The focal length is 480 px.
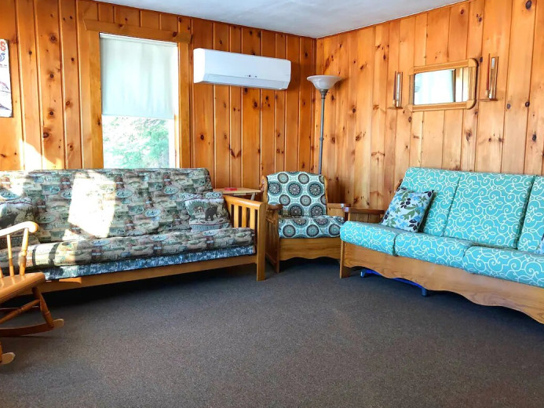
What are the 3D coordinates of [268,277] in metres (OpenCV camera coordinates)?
(-0.03, 0.59, 3.85)

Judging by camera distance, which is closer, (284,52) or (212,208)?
(212,208)

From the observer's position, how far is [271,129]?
492cm

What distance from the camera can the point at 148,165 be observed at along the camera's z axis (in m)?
4.36

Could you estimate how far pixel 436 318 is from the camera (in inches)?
117

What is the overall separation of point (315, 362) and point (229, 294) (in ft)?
3.85

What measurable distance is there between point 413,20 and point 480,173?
1.51 m

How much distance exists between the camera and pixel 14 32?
3.60 metres

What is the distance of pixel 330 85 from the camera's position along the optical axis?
4647 millimetres

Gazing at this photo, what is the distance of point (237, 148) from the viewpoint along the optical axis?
473 cm

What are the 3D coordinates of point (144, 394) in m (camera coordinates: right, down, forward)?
(-0.54, 0.81, 2.02)

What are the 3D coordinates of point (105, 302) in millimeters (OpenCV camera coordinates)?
(-1110, 657, 3194)

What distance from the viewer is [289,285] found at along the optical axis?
143 inches

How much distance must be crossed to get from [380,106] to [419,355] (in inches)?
105

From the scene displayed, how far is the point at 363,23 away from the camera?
4413 millimetres

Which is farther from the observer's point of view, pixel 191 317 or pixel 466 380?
pixel 191 317

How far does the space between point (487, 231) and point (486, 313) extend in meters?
0.57

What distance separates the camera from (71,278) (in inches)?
118

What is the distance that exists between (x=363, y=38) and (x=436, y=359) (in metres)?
3.25

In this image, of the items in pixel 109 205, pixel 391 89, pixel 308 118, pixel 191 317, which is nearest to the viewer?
pixel 191 317

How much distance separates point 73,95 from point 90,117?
0.69 feet

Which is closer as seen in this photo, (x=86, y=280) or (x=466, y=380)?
(x=466, y=380)

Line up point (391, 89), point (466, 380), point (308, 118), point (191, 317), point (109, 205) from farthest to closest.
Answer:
point (308, 118) > point (391, 89) > point (109, 205) > point (191, 317) > point (466, 380)
